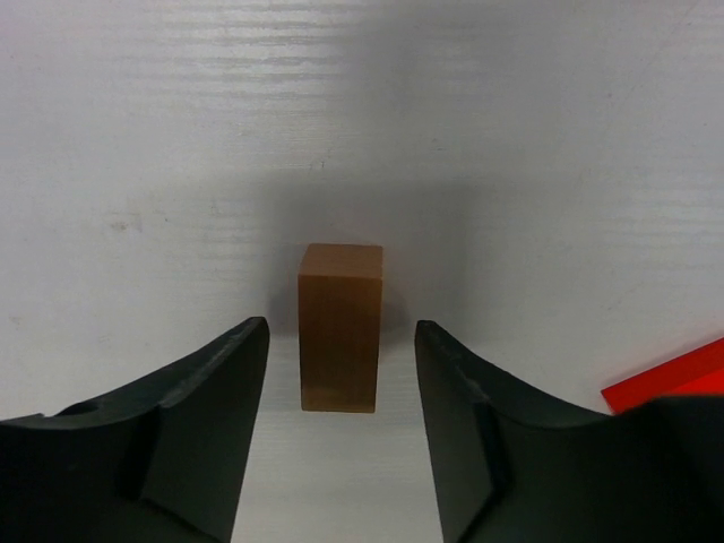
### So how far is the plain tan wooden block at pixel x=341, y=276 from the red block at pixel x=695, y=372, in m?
around 0.129 meters

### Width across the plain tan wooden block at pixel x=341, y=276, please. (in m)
around 0.024 meters

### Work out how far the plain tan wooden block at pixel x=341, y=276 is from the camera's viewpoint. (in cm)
around 12.3 centimeters

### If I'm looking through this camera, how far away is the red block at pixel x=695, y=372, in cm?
around 15.2 centimeters

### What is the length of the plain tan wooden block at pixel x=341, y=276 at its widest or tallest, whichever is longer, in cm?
around 5.4 centimeters

